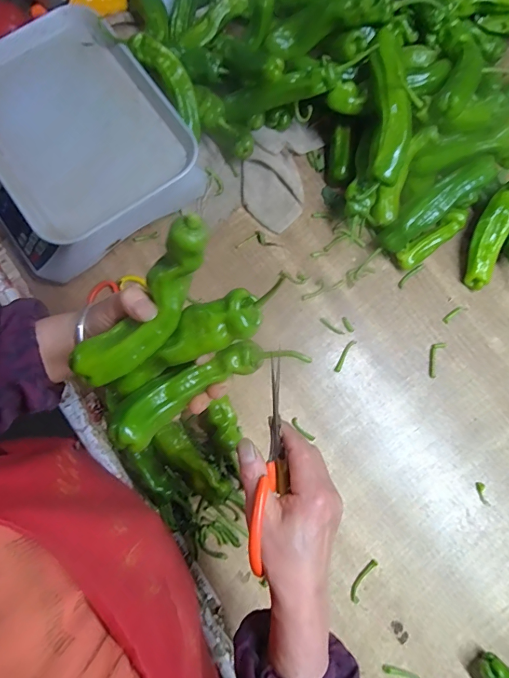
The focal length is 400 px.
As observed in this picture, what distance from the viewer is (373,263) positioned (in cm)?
57.2

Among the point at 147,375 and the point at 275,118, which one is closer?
the point at 147,375

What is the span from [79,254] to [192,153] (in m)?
0.192

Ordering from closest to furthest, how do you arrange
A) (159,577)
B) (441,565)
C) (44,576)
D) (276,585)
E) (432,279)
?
1. (44,576)
2. (276,585)
3. (159,577)
4. (441,565)
5. (432,279)

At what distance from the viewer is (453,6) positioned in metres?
0.602

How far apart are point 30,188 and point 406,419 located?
1.821 ft

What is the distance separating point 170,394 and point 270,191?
0.386m

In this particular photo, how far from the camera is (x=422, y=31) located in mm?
572

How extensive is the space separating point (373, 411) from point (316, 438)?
85 millimetres

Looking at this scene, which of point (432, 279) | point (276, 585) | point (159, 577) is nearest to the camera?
point (276, 585)

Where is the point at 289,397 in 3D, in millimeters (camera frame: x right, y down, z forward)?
(47, 79, 546)

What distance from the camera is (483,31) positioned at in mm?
626

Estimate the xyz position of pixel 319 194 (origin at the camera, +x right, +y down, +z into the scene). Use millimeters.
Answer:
(97, -214, 598)

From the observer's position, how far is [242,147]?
1.826ft

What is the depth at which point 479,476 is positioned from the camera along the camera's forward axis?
0.523 m

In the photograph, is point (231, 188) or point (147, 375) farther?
point (231, 188)

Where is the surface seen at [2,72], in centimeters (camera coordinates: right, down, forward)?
(-32.3, -34.2, 51.8)

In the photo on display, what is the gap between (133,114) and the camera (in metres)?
0.508

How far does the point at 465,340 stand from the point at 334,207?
0.868 feet

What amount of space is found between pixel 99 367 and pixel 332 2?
531 millimetres

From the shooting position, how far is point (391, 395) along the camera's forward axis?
1.782 feet

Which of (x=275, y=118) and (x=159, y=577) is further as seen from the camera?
(x=275, y=118)

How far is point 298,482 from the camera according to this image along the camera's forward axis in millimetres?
313
